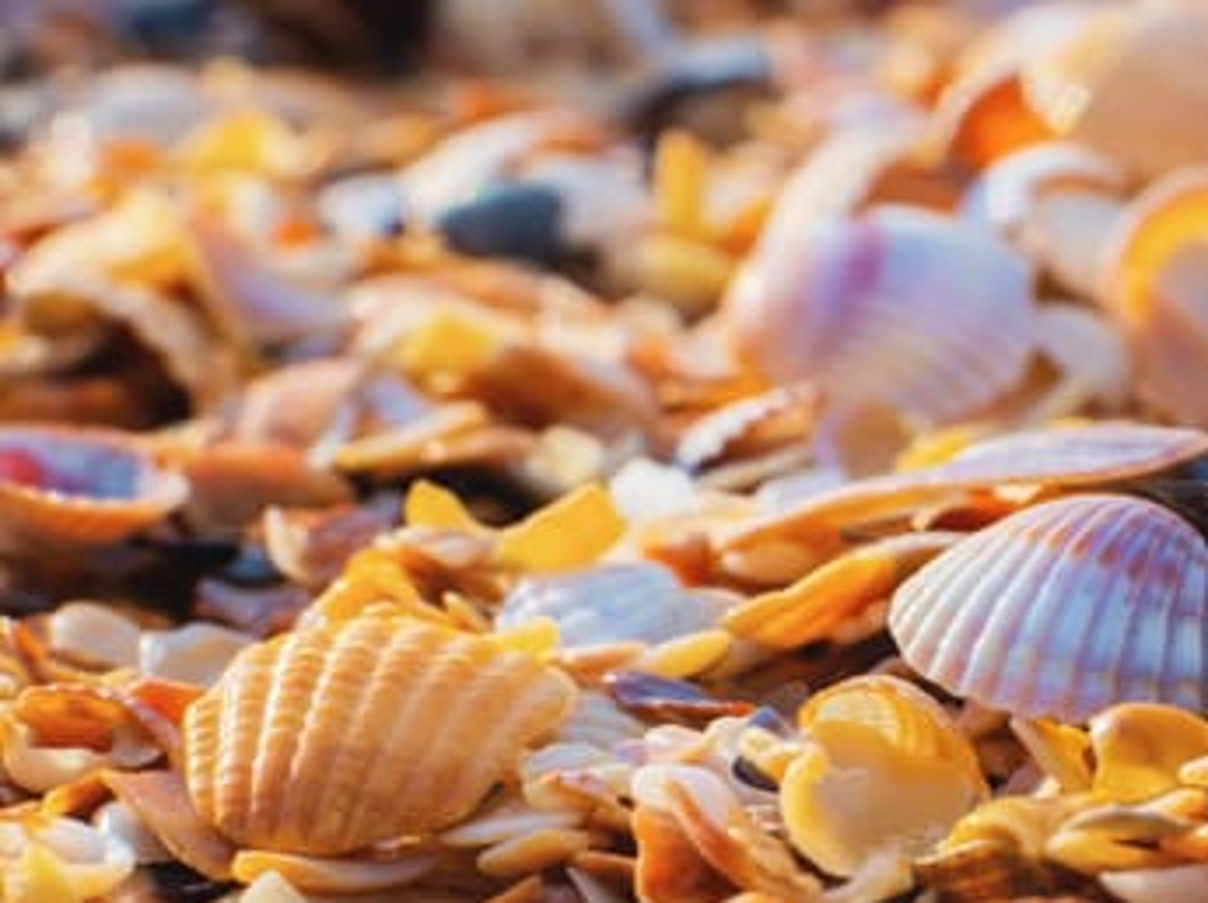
How far are the white scallop shell seen at column 1073, row 614 and the striped scallop shell seen at column 362, row 733 from each other?
Answer: Estimated: 5.2 cm.
What's the span of the striped scallop shell seen at column 362, row 733 along its longest direction?
Answer: My estimate is 2.8 cm.
camera to the striped scallop shell seen at column 362, row 733 distance pls
Answer: It's about 26.8 cm away.
